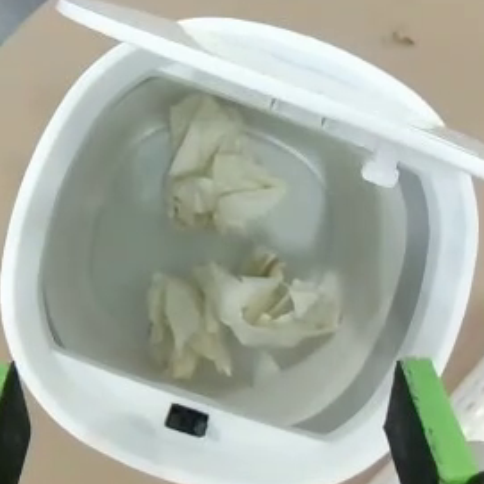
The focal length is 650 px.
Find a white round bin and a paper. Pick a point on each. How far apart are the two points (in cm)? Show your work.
White round bin: at (377, 206), depth ≈ 27.2 cm
Paper: at (218, 188), depth ≈ 29.3 cm
Gap in the image plane ≈ 6.8 cm
Depth gap = 29.3 − 27.2 = 2.1 cm
Total distance = √(gap in the image plane² + depth gap²) = √(6.8² + 2.1²) = 7.1 cm
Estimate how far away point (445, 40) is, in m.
0.33
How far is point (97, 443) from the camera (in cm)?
17.1
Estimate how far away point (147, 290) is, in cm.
29.9
